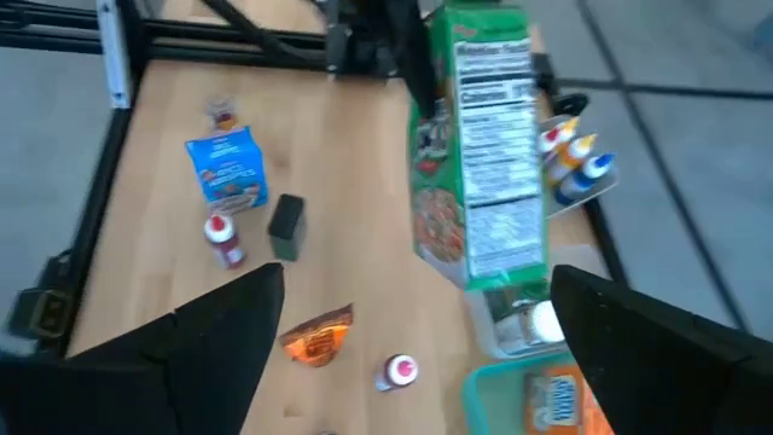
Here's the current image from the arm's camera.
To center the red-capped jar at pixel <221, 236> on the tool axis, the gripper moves 19.1 cm left and 11.8 cm down.
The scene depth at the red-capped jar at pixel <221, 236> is 43.0 cm.
